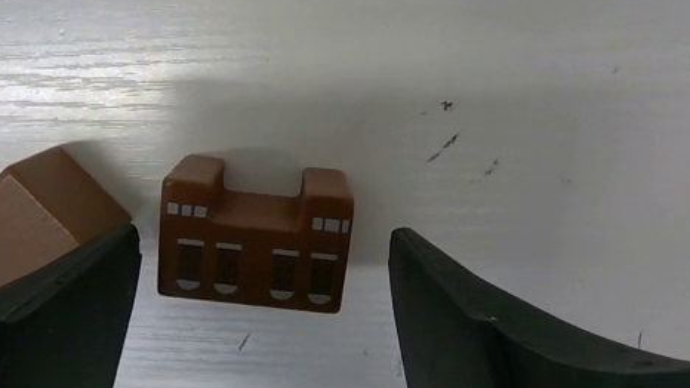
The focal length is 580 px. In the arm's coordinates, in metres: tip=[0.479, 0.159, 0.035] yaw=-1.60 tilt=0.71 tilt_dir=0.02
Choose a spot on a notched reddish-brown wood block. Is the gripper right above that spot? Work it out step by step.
Notched reddish-brown wood block: pixel (256, 234)
Going straight down, the gripper lands at: (261, 240)
Offset right in the picture ~ 0.001 m
Offset up in the picture ~ 0.005 m
Picture right, in the arm's axes = (cos(yaw), sin(yaw)) = (cos(-1.60), sin(-1.60)) = (-0.029, -1.000)
Picture up, in the arm's axes = (-sin(yaw), cos(yaw)) = (1.000, -0.029)
Move = offset right * picture right + offset up * picture up = 0.001 * (-0.029, -1.000) + 0.005 * (1.000, -0.029) = (0.005, -0.001) m
Target = tip + move = (0.479, 0.159) + (0.005, -0.001) = (0.484, 0.158) m
Distance to move = sqrt(0.005**2 + (-0.001)**2) = 0.005 m
Lined up (within 0.02 m)? 0.005 < 0.02, so yes
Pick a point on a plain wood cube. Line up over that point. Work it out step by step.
Plain wood cube: pixel (27, 218)
Going straight down, the gripper lands at: (261, 240)
Offset right in the picture ~ -0.052 m
Offset up in the picture ~ 0.009 m
Picture right, in the arm's axes = (cos(yaw), sin(yaw)) = (cos(-1.60), sin(-1.60)) = (-0.029, -1.000)
Picture up, in the arm's axes = (-sin(yaw), cos(yaw)) = (1.000, -0.029)
Move = offset right * picture right + offset up * picture up = -0.052 * (-0.029, -1.000) + 0.009 * (1.000, -0.029) = (0.011, 0.052) m
Target = tip + move = (0.479, 0.159) + (0.011, 0.052) = (0.490, 0.211) m
Distance to move = sqrt(0.011**2 + 0.052**2) = 0.053 m
Lined up to begin with (within 0.02 m)? 0.053 >= 0.02, so no
